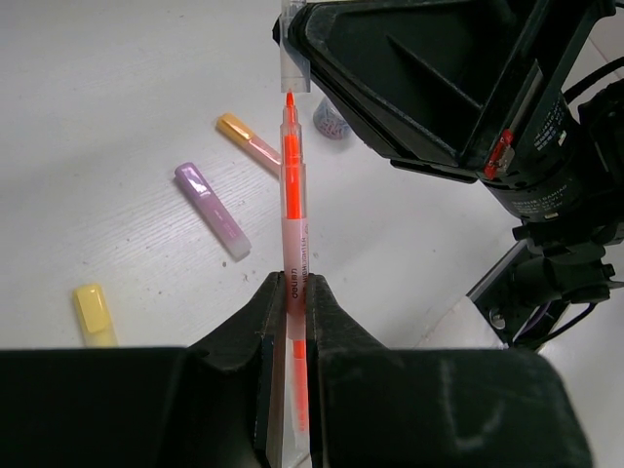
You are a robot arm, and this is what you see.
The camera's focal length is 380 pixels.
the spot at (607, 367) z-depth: 57.3cm
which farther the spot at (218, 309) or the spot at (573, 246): the spot at (218, 309)
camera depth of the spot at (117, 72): 43.7cm
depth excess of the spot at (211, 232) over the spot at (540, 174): 21.7cm
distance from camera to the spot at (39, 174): 36.9cm
